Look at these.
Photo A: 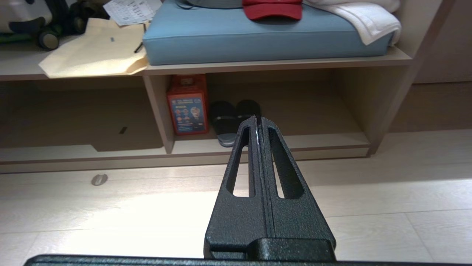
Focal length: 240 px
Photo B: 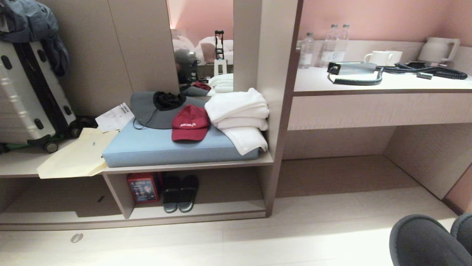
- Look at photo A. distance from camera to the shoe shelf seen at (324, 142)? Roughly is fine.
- around 95cm
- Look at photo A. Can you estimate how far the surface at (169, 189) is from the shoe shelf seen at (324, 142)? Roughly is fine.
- around 62cm
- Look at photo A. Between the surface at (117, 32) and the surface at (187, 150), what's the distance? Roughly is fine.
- around 52cm
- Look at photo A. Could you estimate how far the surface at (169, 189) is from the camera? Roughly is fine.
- around 89cm
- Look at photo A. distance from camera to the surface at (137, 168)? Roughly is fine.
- around 96cm
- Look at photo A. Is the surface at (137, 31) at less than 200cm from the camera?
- yes
